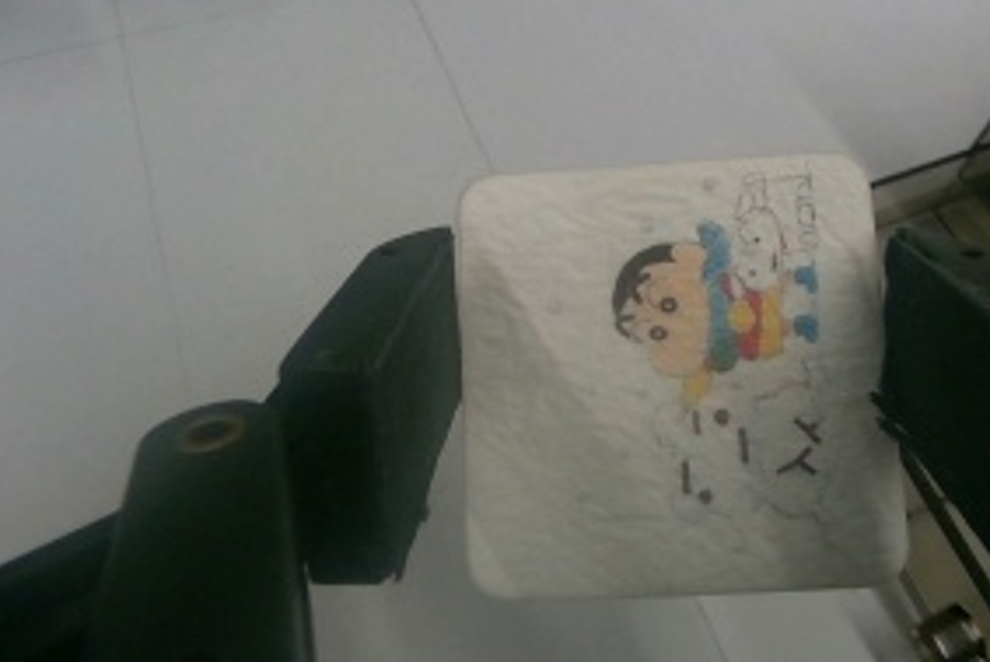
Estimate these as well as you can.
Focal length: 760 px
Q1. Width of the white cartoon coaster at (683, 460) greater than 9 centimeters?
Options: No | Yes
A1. No

